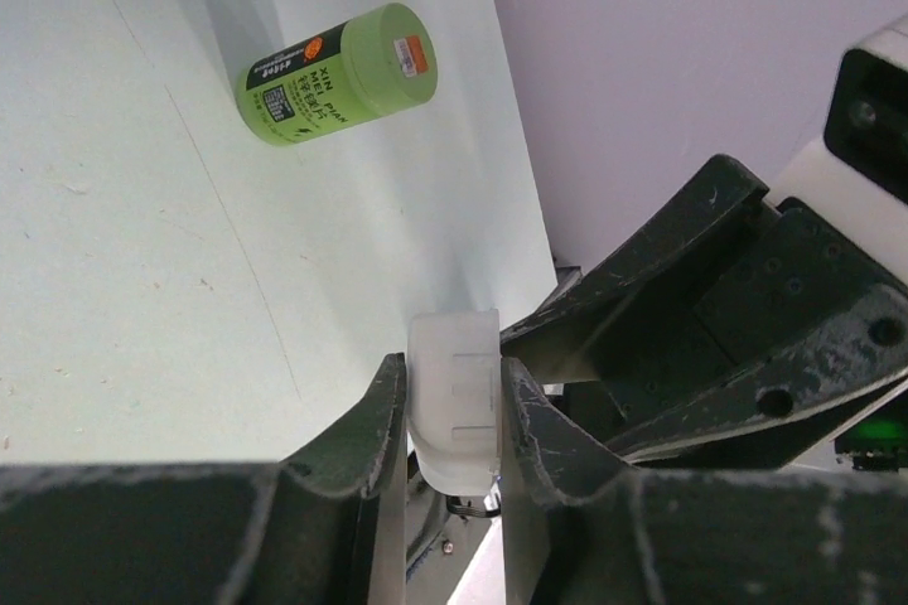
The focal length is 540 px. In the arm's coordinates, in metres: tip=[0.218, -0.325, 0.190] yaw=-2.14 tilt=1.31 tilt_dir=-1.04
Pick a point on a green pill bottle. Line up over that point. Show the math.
Green pill bottle: pixel (352, 76)
Spot straight below the gripper: (117, 382)
Error right in the picture ≈ 0.053 m
Error up in the picture ≈ 0.149 m
Picture right, in the arm's axes = (cos(yaw), sin(yaw)) = (cos(-2.14), sin(-2.14)) = (-0.539, -0.842)
Picture up, in the arm's axes = (-sin(yaw), cos(yaw)) = (0.842, -0.539)
Move = error right × picture right + error up × picture up = 0.053 × (-0.539, -0.842) + 0.149 × (0.842, -0.539) = (0.097, -0.125) m
New position = tip + move = (0.218, -0.325) + (0.097, -0.125) = (0.315, -0.450) m
Length of the move = √(0.097² + (-0.125)²) = 0.158 m
Lined up to begin with (within 0.02 m)? 0.158 ≥ 0.02, so no
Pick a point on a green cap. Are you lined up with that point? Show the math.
Green cap: pixel (389, 53)
Spot straight below the gripper: (117, 382)
Error right in the picture ≈ 0.056 m
Error up in the picture ≈ 0.156 m
Picture right, in the arm's axes = (cos(yaw), sin(yaw)) = (cos(-2.14), sin(-2.14)) = (-0.539, -0.842)
Picture up, in the arm's axes = (-sin(yaw), cos(yaw)) = (0.842, -0.539)
Move = error right × picture right + error up × picture up = 0.056 × (-0.539, -0.842) + 0.156 × (0.842, -0.539) = (0.101, -0.131) m
New position = tip + move = (0.218, -0.325) + (0.101, -0.131) = (0.319, -0.456) m
Length of the move = √(0.101² + (-0.131)²) = 0.165 m
Lined up (within 0.02 m)? 0.165 ≥ 0.02, so no
